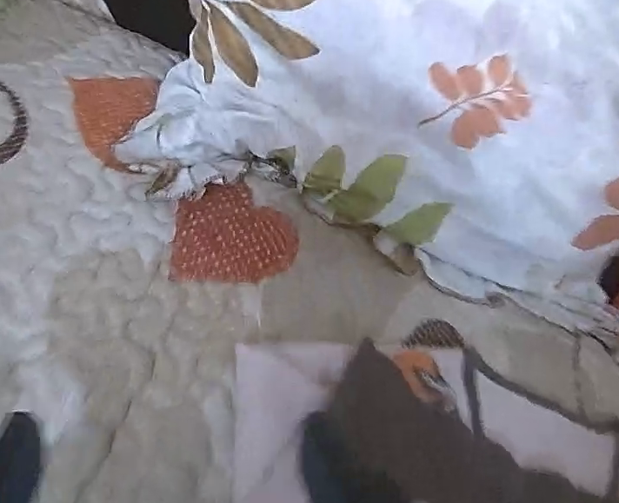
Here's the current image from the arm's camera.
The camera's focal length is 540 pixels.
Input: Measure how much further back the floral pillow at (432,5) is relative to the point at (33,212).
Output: 2.4 inches
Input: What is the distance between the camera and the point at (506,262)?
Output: 15.6 inches
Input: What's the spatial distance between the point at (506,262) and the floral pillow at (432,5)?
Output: 7.6 inches
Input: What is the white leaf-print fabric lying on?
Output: It is lying on a quilted cover.
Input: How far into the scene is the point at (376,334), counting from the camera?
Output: 13.1 inches
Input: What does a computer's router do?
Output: Directs data between networks
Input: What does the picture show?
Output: A white leaf-print cloth item with a ruffled edge lies on a beige quilted cover, with a pale pink and brown flat item in front and dark gripper tips at the bottom.
